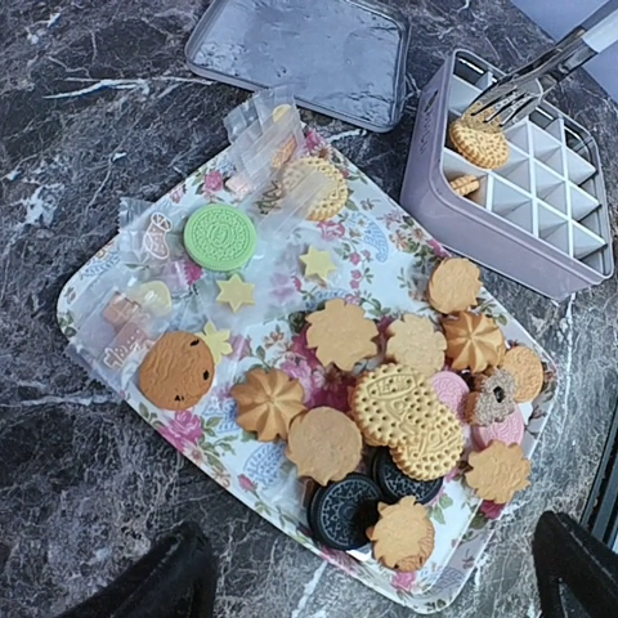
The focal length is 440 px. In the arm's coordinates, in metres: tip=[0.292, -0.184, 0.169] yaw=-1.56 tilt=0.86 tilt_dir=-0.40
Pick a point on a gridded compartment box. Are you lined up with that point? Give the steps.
Gridded compartment box: at (480, 225)
Going straight down, the gripper lands at: (261, 500)
Error right in the picture ~ 0.136 m
Error up in the picture ~ 0.177 m
Picture right, in the arm's axes = (cos(yaw), sin(yaw)) = (cos(-1.56), sin(-1.56)) = (0.011, -1.000)
Picture up, in the arm's axes = (-sin(yaw), cos(yaw)) = (1.000, 0.011)
Move = error right * picture right + error up * picture up = 0.136 * (0.011, -1.000) + 0.177 * (1.000, 0.011) = (0.178, -0.134) m
New position = tip + move = (0.292, -0.184) + (0.178, -0.134) = (0.470, -0.318) m
Distance to move = sqrt(0.178**2 + (-0.134)**2) = 0.223 m
Lined up (within 0.02 m)? 0.223 >= 0.02, so no
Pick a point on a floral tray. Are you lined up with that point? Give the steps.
Floral tray: at (384, 246)
Going straight down, the gripper lands at: (261, 500)
Error right in the picture ~ 0.080 m
Error up in the picture ~ 0.167 m
Picture right, in the arm's axes = (cos(yaw), sin(yaw)) = (cos(-1.56), sin(-1.56)) = (0.011, -1.000)
Picture up, in the arm's axes = (-sin(yaw), cos(yaw)) = (1.000, 0.011)
Move = error right * picture right + error up * picture up = 0.080 * (0.011, -1.000) + 0.167 * (1.000, 0.011) = (0.168, -0.078) m
New position = tip + move = (0.292, -0.184) + (0.168, -0.078) = (0.460, -0.262) m
Distance to move = sqrt(0.168**2 + (-0.078)**2) = 0.185 m
Lined up (within 0.02 m)? 0.185 >= 0.02, so no
